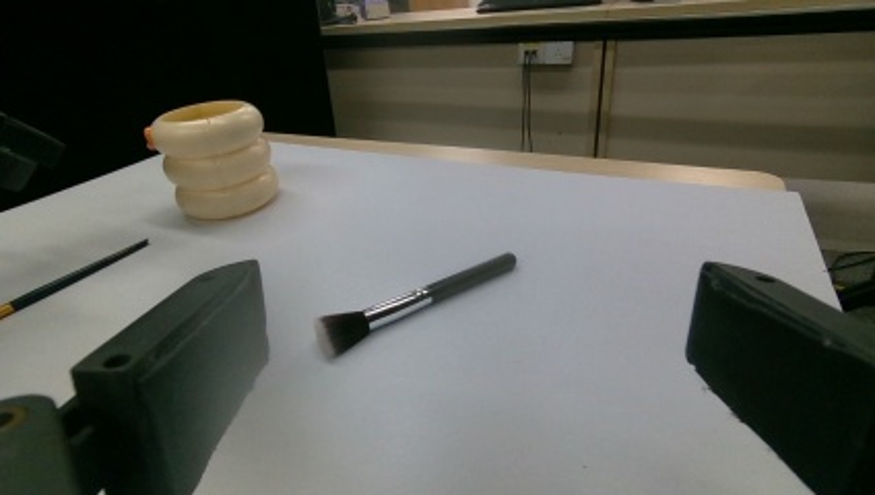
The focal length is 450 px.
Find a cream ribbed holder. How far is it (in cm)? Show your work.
Position in the image: (205, 135)
Edges: (165, 172), (269, 146)
Apparent size = √((269 − 165)² + (172 − 146)²) = 107 px
Physical size ≈ 9.8 cm
Distance from the camera = focal length × physical size ÷ apparent size = 450 × 9.8 ÷ 107 = 41.2 cm
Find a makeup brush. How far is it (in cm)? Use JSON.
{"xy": [345, 326], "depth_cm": 26.7}
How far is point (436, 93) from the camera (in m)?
1.624
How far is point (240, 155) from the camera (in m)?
0.427
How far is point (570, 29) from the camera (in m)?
1.051
